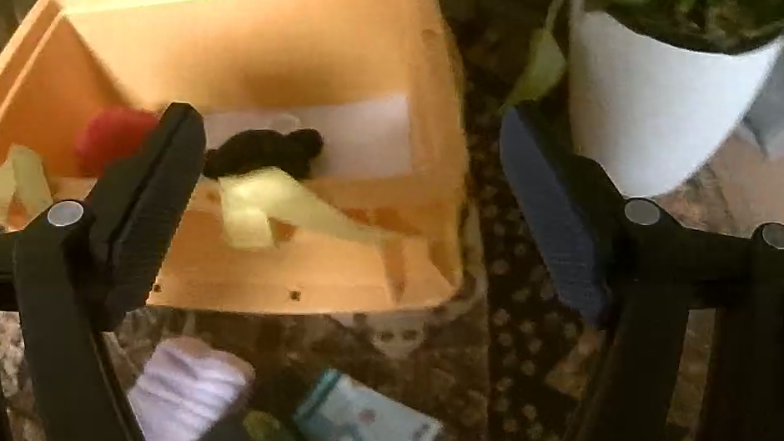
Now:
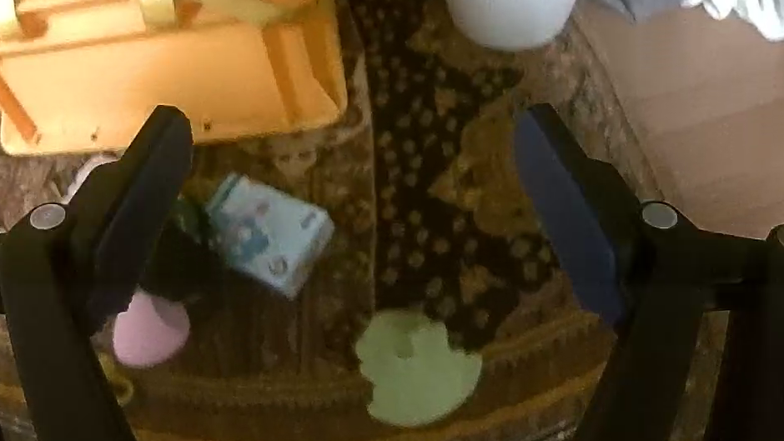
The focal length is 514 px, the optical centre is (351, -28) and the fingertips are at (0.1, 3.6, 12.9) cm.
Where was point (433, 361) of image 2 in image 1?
out of view
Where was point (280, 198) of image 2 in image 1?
[388, 406]
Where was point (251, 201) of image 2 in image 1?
[354, 406]
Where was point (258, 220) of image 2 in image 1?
[362, 429]
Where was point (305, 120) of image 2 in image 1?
[413, 299]
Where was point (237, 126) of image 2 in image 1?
[331, 297]
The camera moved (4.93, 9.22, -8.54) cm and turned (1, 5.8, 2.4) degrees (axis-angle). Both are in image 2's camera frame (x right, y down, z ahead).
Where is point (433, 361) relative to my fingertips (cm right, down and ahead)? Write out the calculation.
In image 1: out of view, so can't triangulate
Estimated depth ≈ 17.8 cm
Right of the camera ≈ 3.6 cm
Down from the camera ≈ 17.3 cm
Offset = (right, down, depth) − fingertips = (3.6, 17.3, 17.8) − (0.1, 3.6, 12.9) = (3.5, 13.7, 4.9) cm
Between the fingers? no
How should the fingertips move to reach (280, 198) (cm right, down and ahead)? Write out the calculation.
In image 1: (388, 406)
Lens distortion: too large to triangulate
Estimated depth ≈ 27.3 cm
Right of the camera ≈ -4.1 cm
Down from the camera ≈ 13.0 cm
Offset = (right, down, depth) − fingertips = (-4.1, 13.0, 27.3) − (0.1, 3.6, 12.9) = (-4.2, 9.4, 14.4) cm
Between the fingers? no
